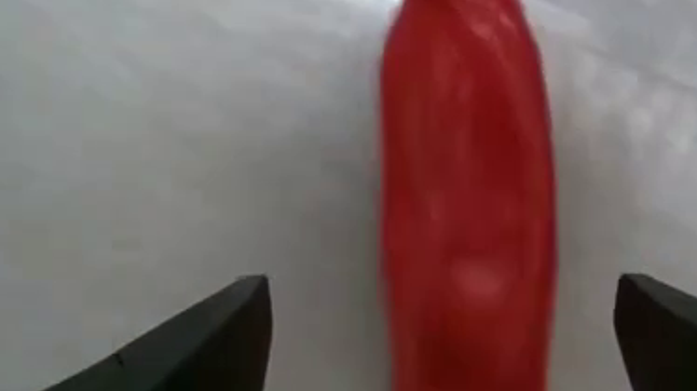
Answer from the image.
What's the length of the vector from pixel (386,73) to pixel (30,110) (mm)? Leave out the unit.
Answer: 102
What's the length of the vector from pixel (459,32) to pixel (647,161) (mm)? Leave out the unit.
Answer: 69
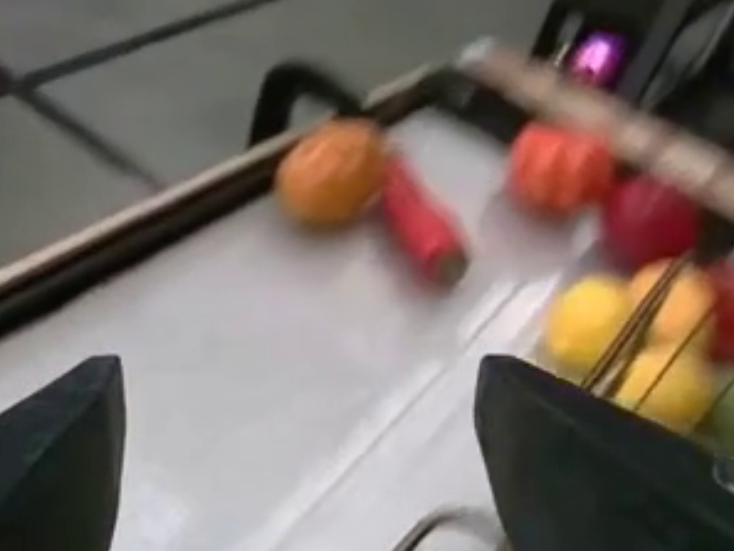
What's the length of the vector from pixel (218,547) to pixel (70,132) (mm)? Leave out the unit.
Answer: 1849
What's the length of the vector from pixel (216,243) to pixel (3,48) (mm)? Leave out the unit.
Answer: 2065
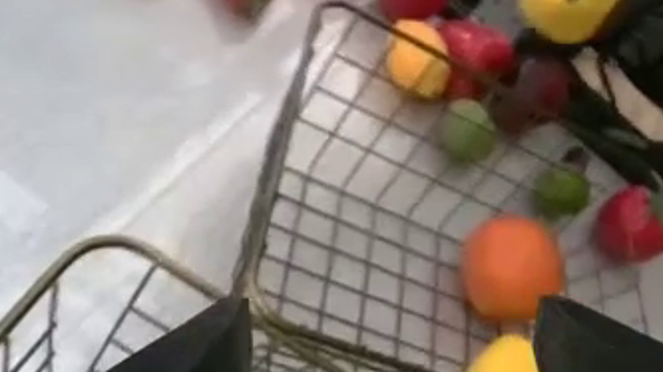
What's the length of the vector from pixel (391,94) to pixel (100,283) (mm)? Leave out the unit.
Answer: 308
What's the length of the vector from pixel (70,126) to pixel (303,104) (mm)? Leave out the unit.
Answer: 175
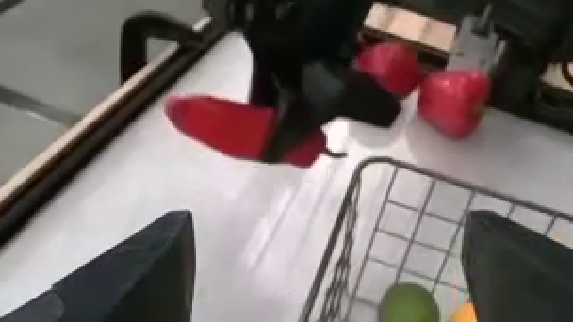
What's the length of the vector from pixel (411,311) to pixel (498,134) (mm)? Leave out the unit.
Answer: 332
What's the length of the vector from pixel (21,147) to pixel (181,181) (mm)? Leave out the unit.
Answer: 1397
